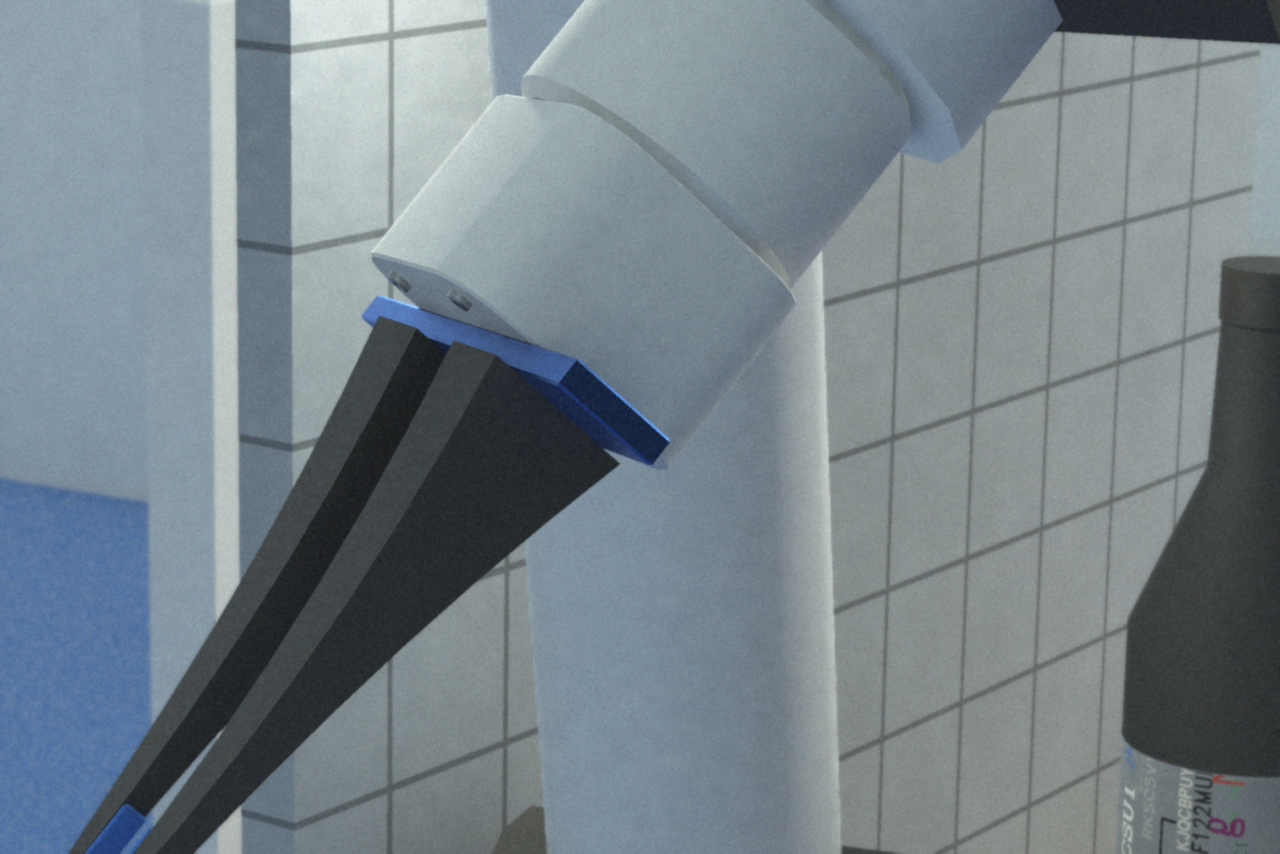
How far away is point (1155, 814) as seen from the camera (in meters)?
1.11

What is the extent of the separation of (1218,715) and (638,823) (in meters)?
0.21

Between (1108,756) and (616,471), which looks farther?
(1108,756)

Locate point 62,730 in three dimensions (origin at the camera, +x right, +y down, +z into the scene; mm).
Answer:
(-715, 376, 4443)

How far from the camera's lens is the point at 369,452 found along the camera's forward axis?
0.68 m

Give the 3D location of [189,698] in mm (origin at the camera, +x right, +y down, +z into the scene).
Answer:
(-85, 51, 675)

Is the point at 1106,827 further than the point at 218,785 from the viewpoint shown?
Yes

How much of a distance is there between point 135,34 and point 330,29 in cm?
449.4

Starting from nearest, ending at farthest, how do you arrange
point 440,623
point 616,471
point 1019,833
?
point 616,471
point 440,623
point 1019,833

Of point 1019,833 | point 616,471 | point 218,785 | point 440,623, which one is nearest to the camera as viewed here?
point 218,785

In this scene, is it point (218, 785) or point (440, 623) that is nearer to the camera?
point (218, 785)

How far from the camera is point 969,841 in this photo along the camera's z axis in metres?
1.34

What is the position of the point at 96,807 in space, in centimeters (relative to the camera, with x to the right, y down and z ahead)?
(-63.1, 44.2, 416.6)

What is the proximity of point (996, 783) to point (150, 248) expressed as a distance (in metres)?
1.08

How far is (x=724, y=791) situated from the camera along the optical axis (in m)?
0.97

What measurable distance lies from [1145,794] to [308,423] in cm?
29.7

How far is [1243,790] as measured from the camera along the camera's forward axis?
1.09 metres

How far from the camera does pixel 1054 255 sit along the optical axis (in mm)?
1331

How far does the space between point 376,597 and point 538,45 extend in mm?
279

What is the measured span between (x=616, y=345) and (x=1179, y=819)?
0.50 m

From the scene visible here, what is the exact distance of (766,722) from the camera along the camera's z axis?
3.171ft

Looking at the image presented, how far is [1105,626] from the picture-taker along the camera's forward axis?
1.41 meters

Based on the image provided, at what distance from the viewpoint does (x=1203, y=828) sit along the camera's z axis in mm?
1096
